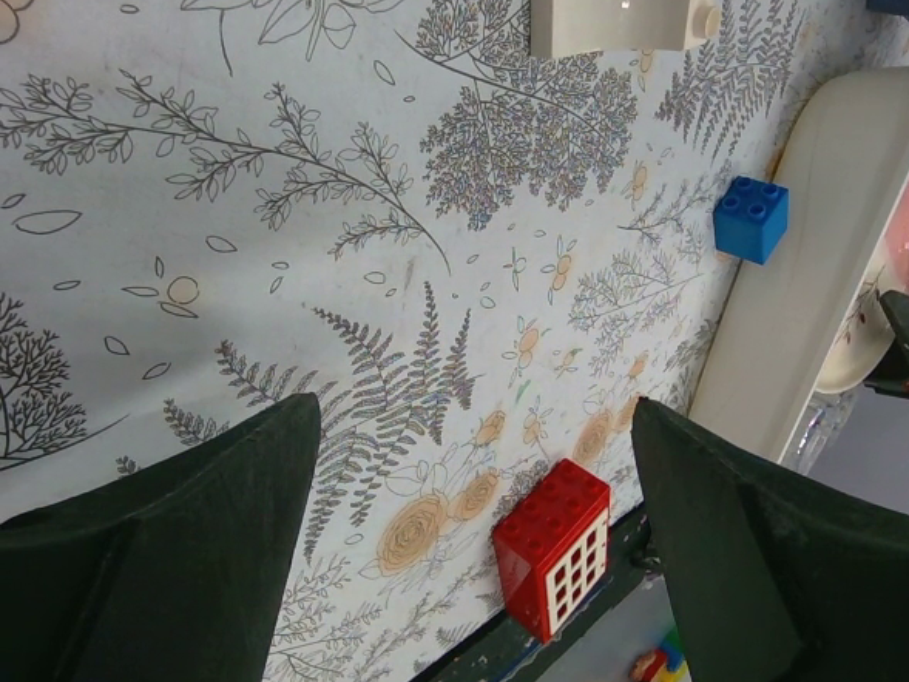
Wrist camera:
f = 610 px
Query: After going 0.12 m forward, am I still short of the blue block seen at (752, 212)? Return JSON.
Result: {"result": true}
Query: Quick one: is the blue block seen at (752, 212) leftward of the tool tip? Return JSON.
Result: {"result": false}
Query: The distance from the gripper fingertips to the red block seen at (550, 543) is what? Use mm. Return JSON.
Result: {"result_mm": 188}
